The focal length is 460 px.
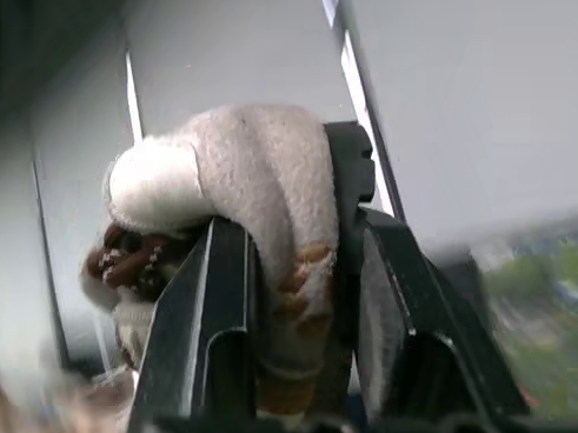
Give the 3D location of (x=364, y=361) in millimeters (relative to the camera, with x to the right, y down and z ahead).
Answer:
(13, 25, 80)

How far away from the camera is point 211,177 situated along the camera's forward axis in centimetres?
7.8

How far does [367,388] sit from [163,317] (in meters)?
0.04

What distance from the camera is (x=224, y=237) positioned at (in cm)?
7.6

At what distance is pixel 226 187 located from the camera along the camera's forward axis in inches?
3.02

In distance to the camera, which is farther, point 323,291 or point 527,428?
point 323,291

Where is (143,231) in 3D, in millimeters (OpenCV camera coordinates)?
(-31, 3, 95)

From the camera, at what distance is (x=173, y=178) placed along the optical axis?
0.272ft

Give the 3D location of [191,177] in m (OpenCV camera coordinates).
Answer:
(-0.017, -0.007, 0.080)

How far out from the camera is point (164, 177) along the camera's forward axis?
8.4 centimetres

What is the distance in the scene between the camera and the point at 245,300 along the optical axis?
66 millimetres

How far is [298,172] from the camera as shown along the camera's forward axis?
0.08m

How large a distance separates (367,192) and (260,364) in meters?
0.04

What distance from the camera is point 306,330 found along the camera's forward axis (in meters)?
0.08

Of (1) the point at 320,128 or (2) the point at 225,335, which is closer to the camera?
(2) the point at 225,335

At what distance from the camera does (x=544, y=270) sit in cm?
85.0

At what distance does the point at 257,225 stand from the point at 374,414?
0.04 metres

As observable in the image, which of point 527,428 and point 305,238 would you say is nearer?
point 527,428

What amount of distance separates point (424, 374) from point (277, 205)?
0.03 m

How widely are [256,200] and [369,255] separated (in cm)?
2.1
